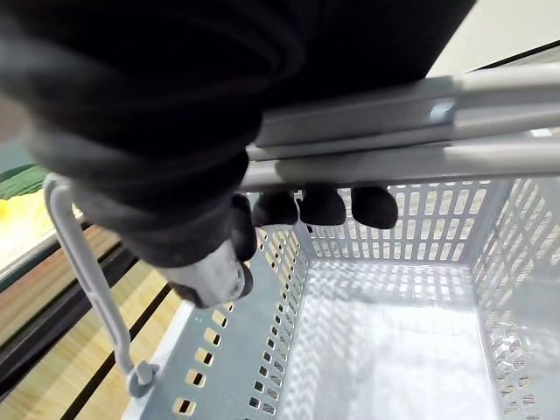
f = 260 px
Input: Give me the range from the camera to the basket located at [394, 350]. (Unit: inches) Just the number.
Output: 12.4
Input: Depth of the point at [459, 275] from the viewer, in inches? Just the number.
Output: 13.0
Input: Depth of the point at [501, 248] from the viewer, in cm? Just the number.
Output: 25.7
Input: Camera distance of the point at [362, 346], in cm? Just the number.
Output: 32.6
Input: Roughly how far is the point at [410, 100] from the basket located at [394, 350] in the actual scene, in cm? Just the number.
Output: 32.5
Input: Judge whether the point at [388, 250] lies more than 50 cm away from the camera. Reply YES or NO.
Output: NO
